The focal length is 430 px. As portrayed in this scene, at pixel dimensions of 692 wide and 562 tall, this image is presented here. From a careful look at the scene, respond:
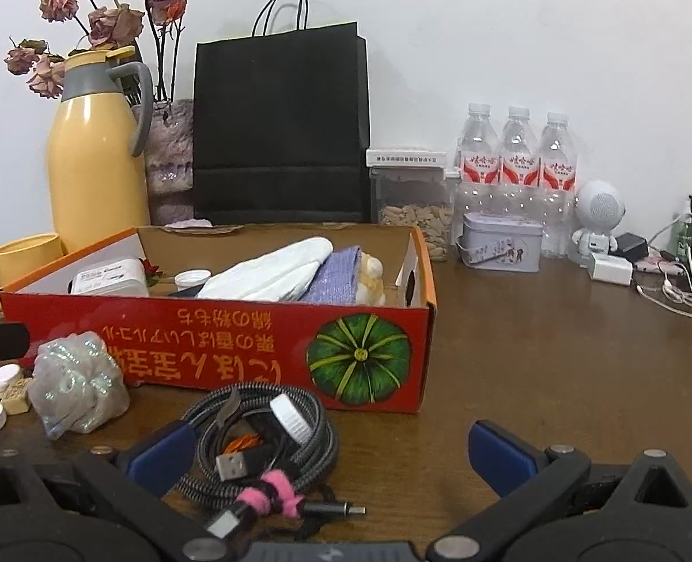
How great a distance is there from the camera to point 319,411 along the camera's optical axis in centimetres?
20.5

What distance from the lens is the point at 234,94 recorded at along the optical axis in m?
0.560

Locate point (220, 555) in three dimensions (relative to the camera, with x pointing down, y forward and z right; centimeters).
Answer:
(3.8, 5.0, -1.8)

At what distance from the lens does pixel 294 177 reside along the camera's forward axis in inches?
22.68

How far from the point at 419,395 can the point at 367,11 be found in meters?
0.602

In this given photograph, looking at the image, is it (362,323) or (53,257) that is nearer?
(362,323)

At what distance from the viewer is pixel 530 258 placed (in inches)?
20.95

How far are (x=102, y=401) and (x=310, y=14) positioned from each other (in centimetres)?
63.8

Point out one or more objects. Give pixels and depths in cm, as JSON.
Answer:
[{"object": "white cloth", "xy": [271, 276], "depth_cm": 31.6}]

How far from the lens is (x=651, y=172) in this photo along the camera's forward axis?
0.575m

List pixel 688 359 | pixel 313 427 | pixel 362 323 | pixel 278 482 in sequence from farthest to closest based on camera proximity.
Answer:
pixel 688 359, pixel 362 323, pixel 313 427, pixel 278 482

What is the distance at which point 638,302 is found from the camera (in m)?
0.432

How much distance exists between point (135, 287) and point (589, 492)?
11.42 inches

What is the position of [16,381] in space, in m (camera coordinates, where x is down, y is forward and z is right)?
(0.069, 0.246, -0.246)

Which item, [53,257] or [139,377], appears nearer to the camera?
[139,377]

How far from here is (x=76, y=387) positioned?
20.3cm

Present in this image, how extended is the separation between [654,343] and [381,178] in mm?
377

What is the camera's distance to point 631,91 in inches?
21.36
